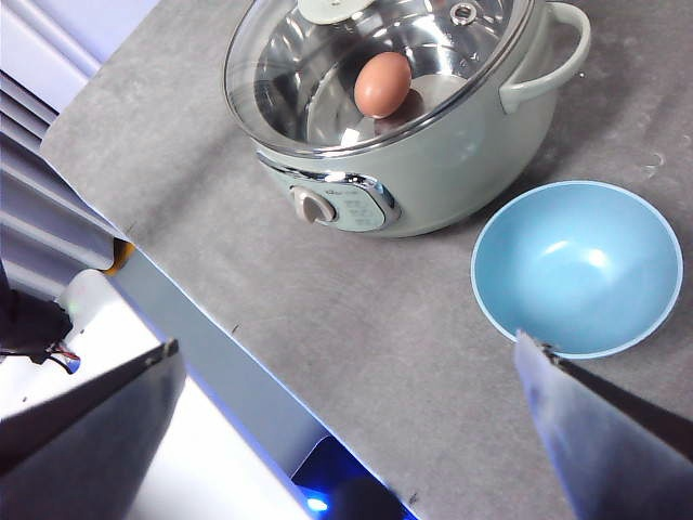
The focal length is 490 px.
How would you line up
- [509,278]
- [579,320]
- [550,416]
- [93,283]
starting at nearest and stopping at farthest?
[550,416]
[579,320]
[509,278]
[93,283]

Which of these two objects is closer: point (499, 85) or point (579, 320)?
point (499, 85)

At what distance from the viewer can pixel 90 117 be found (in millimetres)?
713

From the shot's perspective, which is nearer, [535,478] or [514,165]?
[535,478]

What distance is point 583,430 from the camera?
0.341 ft

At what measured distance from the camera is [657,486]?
8.4 centimetres

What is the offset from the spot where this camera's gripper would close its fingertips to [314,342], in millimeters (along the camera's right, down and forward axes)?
(-34, 46, 281)

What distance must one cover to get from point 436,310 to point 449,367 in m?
0.046

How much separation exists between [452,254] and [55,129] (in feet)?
2.157

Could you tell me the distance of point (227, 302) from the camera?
0.469 m

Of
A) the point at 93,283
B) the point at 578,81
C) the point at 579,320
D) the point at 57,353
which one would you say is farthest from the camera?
the point at 93,283

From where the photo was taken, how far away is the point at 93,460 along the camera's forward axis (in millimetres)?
91

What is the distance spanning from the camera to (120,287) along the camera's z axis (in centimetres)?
56.0

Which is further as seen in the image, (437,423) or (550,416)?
(437,423)

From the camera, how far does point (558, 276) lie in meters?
0.351

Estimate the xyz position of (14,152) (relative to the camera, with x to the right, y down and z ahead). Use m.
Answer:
(-0.912, -0.285, 1.310)

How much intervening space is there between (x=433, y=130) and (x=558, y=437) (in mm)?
221

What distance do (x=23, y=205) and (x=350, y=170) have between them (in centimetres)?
141.0

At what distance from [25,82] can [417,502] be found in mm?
1368

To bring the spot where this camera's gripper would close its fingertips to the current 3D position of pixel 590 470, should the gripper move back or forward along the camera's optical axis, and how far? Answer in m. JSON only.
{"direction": "back", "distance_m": 0.032}

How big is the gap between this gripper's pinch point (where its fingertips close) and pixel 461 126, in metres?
0.212

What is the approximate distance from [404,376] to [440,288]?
0.075m

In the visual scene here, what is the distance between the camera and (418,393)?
0.362m

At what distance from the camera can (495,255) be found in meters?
0.356

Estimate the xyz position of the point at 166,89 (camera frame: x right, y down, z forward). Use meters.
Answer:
(-0.256, -0.229, 0.665)

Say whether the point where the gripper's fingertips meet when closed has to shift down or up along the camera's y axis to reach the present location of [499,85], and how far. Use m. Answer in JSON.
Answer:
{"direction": "up", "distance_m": 0.131}

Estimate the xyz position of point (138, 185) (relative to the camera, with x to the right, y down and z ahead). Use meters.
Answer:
(-0.266, -0.089, 0.601)
